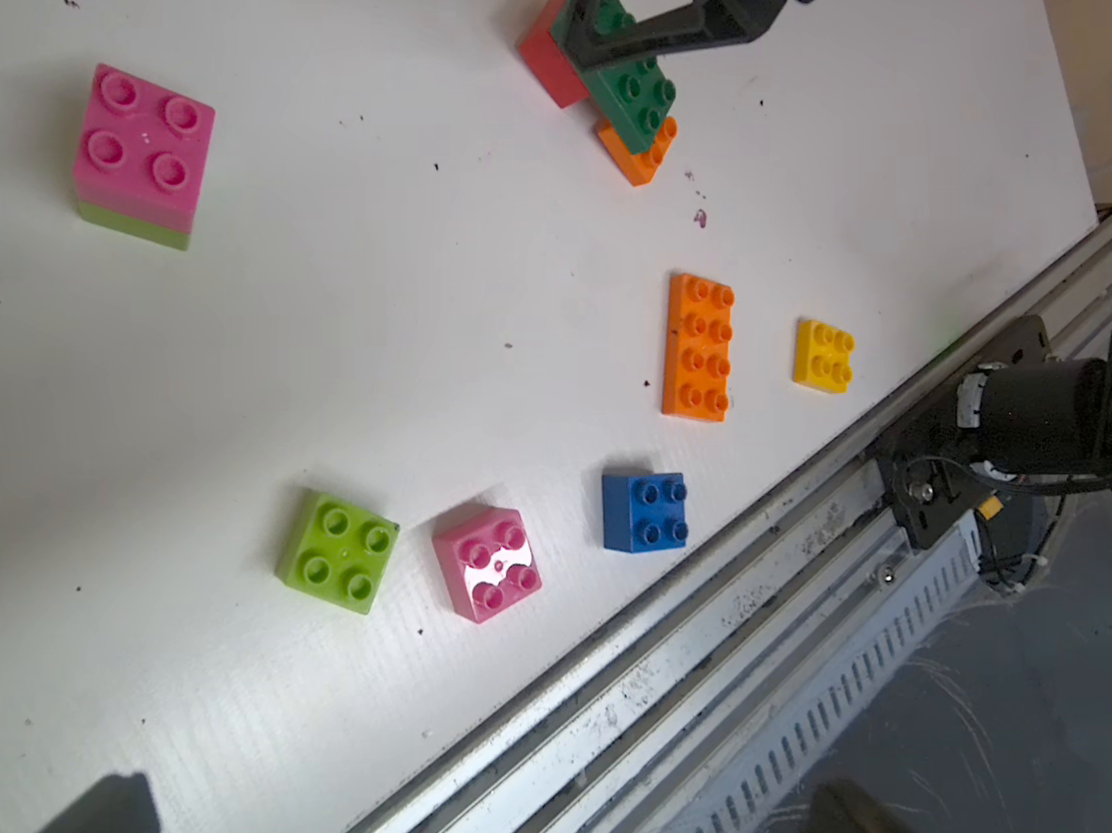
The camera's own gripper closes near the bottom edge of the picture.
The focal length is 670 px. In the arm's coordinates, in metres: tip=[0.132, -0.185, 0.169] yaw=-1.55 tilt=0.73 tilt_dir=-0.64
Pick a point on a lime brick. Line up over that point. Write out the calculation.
Lime brick: pixel (339, 554)
Where the gripper would land: (261, 624)
Gap right in the picture ≈ 0.021 m
Gap up in the picture ≈ 0.023 m
Picture right, in the arm's axes = (cos(yaw), sin(yaw)) = (cos(-1.55), sin(-1.55)) = (0.021, -1.000)
Picture up, in the arm's axes = (-sin(yaw), cos(yaw)) = (1.000, 0.021)
Move = gap right * picture right + gap up * picture up = 0.021 * (0.021, -1.000) + 0.023 * (1.000, 0.021) = (0.023, -0.021) m
Goal = tip + move = (0.132, -0.185) + (0.023, -0.021) = (0.155, -0.206) m
Length of the move = sqrt(0.023^2 + (-0.021)^2) = 0.031 m
Already lined up (within 0.02 m)? 0.031 >= 0.02, so no
